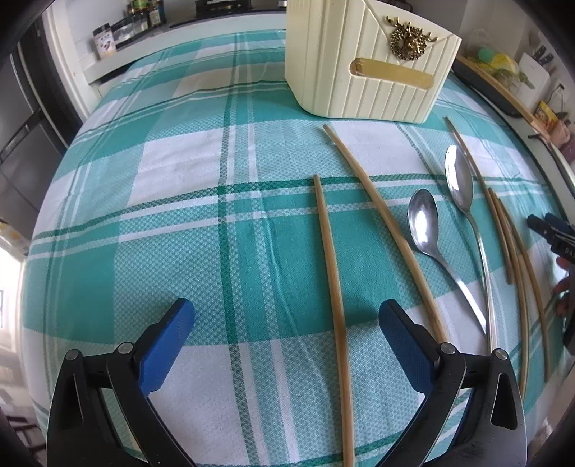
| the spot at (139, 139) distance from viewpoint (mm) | 174 |
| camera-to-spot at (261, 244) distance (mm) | 128 |
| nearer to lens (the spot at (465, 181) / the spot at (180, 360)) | spot at (180, 360) |
